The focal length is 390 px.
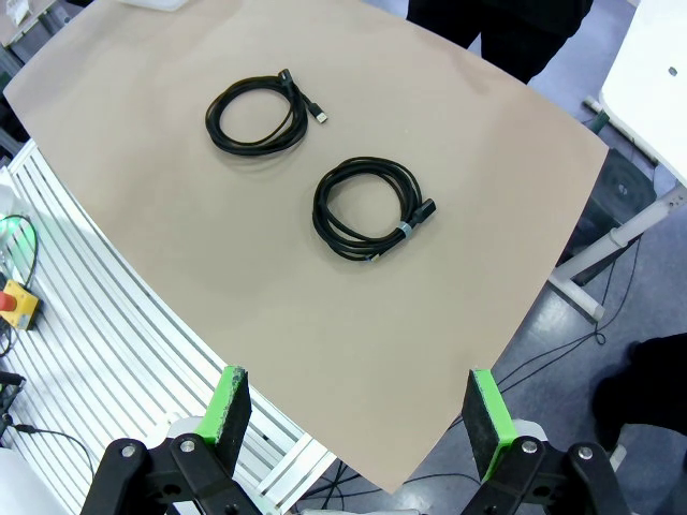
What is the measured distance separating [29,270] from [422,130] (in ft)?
2.708

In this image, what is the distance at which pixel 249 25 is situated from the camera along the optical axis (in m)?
0.596

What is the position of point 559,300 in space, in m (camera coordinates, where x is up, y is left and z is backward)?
(-0.127, -0.817, -1.329)

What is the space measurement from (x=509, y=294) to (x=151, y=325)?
555 mm

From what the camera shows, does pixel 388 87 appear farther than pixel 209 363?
No

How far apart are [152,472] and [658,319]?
1.852m

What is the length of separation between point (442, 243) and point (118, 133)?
53.8cm

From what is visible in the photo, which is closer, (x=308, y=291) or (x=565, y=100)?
(x=308, y=291)

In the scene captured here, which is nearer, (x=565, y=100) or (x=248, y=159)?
(x=248, y=159)

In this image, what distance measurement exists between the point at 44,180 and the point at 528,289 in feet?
3.268

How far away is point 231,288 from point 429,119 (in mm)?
356

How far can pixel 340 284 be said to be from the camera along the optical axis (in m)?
0.457

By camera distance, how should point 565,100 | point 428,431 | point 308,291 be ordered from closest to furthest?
point 428,431, point 308,291, point 565,100

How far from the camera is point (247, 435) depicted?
0.548 m

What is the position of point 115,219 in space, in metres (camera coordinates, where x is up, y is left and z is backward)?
(0.071, 0.337, -0.495)

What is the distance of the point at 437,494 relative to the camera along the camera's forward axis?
3.836 ft

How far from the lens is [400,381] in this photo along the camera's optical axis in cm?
42.3

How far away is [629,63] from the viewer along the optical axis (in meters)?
0.569

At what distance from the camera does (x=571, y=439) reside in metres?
1.185

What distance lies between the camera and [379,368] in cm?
42.8

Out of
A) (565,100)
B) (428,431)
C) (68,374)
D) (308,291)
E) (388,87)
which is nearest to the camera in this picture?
(428,431)

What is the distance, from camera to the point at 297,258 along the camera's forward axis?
18.40 inches

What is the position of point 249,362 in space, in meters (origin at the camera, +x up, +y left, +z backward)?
(-0.110, 0.113, -0.435)
